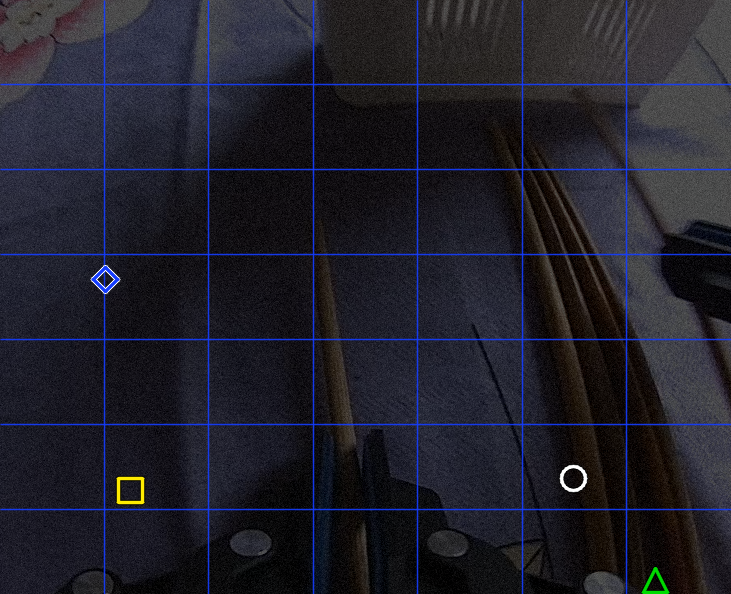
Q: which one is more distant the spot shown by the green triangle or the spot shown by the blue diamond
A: spot shown by the blue diamond
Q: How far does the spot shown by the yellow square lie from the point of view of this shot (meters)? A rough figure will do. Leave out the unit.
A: 0.12
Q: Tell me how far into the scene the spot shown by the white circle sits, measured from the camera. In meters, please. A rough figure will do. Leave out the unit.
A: 0.13
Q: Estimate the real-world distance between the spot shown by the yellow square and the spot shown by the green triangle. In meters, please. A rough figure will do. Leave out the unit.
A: 0.16
